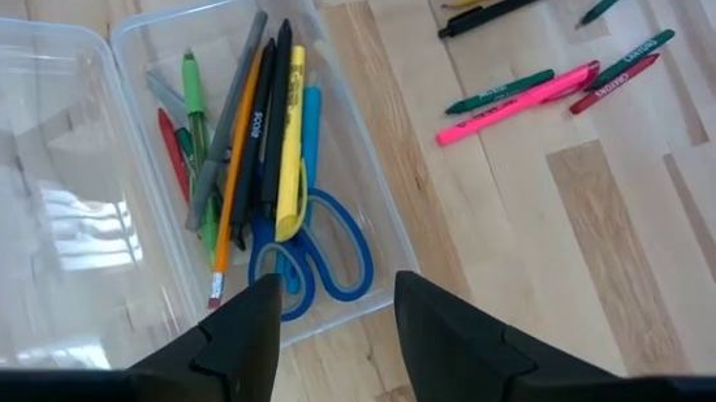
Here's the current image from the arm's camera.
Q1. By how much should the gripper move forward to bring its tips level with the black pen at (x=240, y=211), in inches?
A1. Roughly 5.1 in ahead of the tips.

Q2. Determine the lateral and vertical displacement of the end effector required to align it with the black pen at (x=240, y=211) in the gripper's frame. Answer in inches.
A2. The in-plane displacement from the gripper axis to the black pen at (x=240, y=211) amounts to 1.8 in left and 0.9 in down.

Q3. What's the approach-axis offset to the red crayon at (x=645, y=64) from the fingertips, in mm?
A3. Approx. 242 mm.

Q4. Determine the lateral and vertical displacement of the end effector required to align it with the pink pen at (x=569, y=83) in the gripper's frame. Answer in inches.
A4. To line the gripper up with the pink pen at (x=569, y=83) in its own frame, it should move 7.2 in right and 1.8 in up.

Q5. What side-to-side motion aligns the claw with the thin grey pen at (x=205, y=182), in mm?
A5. Roughly 68 mm left.

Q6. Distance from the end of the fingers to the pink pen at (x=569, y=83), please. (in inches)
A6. About 11.4 in straight-line.

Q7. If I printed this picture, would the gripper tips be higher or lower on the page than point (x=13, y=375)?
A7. In the picture, the gripper tips appear higher than point (x=13, y=375).

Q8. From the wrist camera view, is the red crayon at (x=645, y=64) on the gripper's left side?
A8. No.

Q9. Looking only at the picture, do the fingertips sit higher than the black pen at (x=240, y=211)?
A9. No.

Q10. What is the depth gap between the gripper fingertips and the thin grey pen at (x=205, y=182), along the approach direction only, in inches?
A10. 5.6 in or so.

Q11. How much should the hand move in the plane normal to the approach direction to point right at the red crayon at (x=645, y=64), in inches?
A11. The gripper should go 9.8 in right and 2.3 in up.

